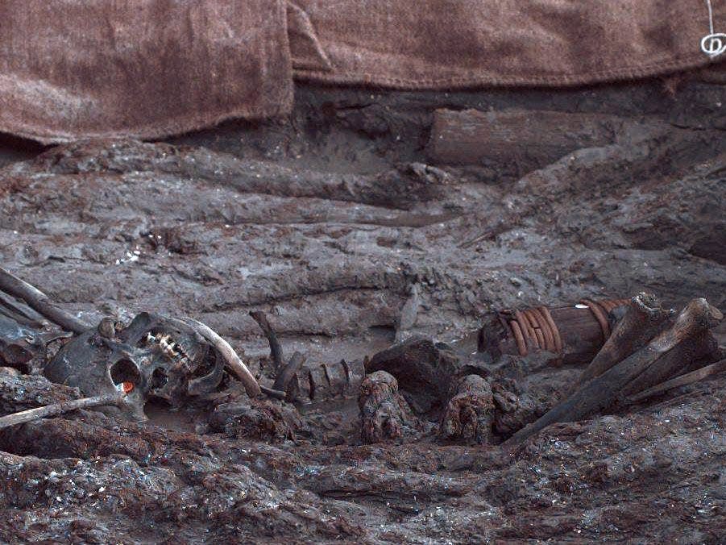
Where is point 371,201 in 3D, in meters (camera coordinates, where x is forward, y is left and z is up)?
(5.00, -0.04, 0.34)

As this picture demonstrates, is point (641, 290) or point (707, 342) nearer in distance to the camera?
point (707, 342)

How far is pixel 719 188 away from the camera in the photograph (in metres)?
4.66

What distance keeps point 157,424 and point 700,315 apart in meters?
1.72

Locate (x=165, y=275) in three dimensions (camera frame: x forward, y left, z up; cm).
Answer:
(430, 80, -1)

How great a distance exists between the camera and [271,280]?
4.29 meters

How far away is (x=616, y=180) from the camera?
502cm

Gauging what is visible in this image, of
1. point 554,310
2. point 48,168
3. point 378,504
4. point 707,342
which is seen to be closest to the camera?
point 378,504

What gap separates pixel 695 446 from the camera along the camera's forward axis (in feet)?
8.61

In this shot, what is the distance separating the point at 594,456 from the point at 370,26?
123 inches

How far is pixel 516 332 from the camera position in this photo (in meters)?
3.67

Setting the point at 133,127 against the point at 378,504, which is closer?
the point at 378,504

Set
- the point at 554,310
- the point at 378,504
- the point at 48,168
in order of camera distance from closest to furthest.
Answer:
the point at 378,504
the point at 554,310
the point at 48,168

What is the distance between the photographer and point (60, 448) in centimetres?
272

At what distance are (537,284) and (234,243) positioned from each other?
129 cm

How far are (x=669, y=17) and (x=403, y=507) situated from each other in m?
3.48

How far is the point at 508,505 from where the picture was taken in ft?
8.28

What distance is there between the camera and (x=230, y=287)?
4250 millimetres

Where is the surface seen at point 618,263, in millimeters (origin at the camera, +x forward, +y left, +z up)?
(4488, -1083, 39)

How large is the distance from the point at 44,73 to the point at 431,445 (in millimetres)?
3103

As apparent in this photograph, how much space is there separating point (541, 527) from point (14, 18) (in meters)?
3.78

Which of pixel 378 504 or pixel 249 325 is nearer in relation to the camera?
pixel 378 504

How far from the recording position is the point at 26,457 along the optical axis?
2559mm
